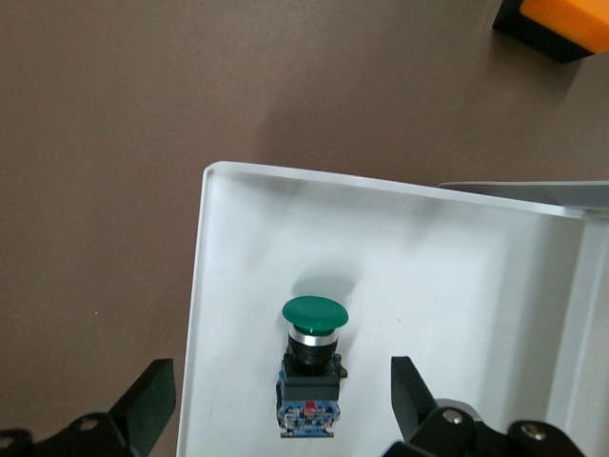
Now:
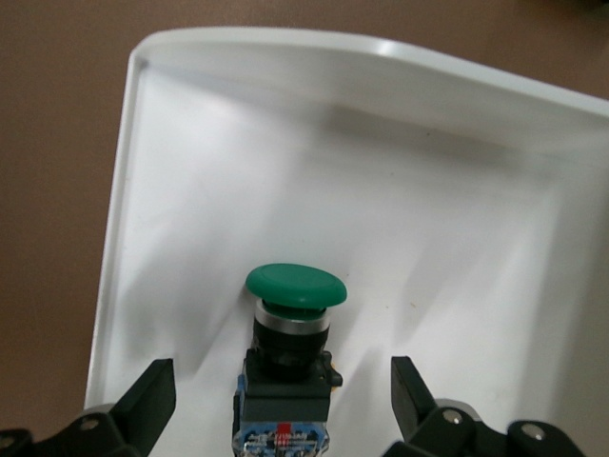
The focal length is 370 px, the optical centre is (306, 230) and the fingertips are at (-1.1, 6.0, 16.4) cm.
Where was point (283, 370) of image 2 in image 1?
[308, 367]
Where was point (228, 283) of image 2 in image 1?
[271, 310]
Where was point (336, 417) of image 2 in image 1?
[345, 397]
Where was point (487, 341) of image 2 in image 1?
[456, 345]
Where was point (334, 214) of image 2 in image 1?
[341, 261]
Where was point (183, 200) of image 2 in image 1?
[239, 257]
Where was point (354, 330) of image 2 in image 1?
[357, 338]
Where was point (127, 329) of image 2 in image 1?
[206, 342]
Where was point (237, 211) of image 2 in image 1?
[275, 263]
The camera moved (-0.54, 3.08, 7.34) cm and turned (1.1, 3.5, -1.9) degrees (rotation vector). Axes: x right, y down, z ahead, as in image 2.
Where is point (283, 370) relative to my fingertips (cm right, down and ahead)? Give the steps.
Match in image 1: (308, 367)
Lens distortion: small
Corrected for the turn = (308, 367) rotated by (-1.1, -3.5, 1.9) degrees = (281, 375)
Parallax in y = 375 − 370 = 5 px, too small to triangulate
Estimated depth ≈ 13.6 cm
Right of the camera = (x − centre x) × depth ÷ focal length = (283 − 306) × 13.6 ÷ 370 = -0.8 cm
Down from the camera = (y − centre y) × depth ÷ focal length = (370 − 230) × 13.6 ÷ 370 = 5.1 cm
Offset = (right, down, depth) − fingertips = (-0.8, 5.1, 13.6) − (-1.1, 6.0, 16.4) = (0.3, -0.9, -2.8) cm
Between the fingers? maybe
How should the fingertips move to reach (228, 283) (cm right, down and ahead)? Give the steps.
Match in image 1: (271, 310)
Lens distortion: small
Corrected for the turn = (271, 310) rotated by (-1.1, -3.5, 1.9) degrees = (245, 317)
Parallax in y = 317 − 283 = 34 px
Pixels from centre = 317 − 230 = 87 px
Depth = (focal length × move down − pixels from centre × move ahead) ÷ parallax = (370 × 3.08 − 87 × 7.34) ÷ 34 = (1139.6 − 638.58) ÷ 34 = 501.02 ÷ 34 = 14.7 cm
Right of the camera = (x − centre x) × depth ÷ focal length = (228 − 306) × 14.7 ÷ 370 = -3.1 cm
Down from the camera = (y − centre y) × depth ÷ focal length = (283 − 230) × 14.7 ÷ 370 = 2.1 cm
Offset = (right, down, depth) − fingertips = (-3.1, 2.1, 14.7) − (-1.1, 6.0, 16.4) = (-2.0, -3.9, -1.7) cm
Between the fingers? no
